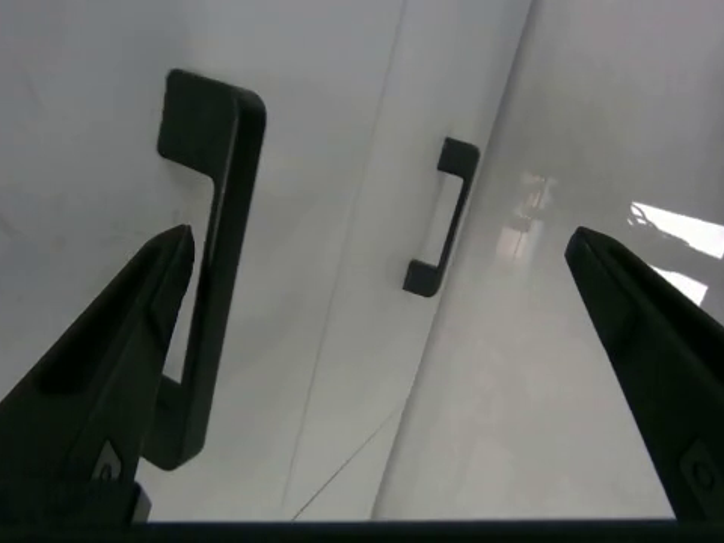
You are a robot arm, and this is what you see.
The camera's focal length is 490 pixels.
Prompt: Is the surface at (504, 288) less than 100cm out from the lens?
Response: yes

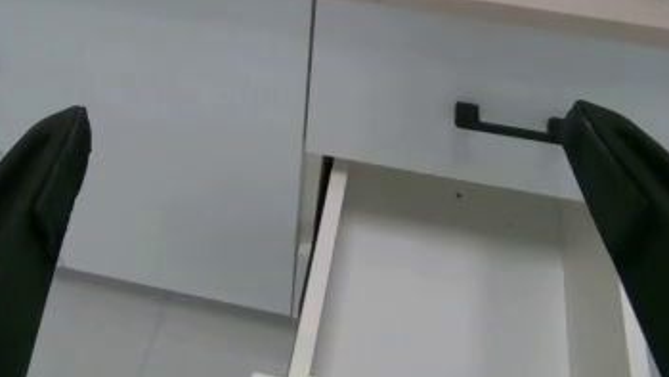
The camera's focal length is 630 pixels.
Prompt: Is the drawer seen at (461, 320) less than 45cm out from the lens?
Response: no

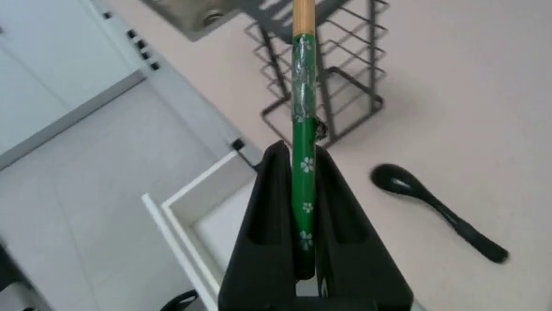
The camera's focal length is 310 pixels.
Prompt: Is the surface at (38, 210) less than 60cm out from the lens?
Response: no

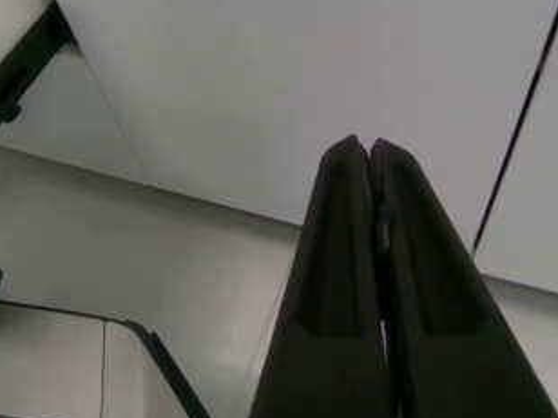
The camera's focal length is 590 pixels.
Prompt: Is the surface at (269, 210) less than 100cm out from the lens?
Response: yes

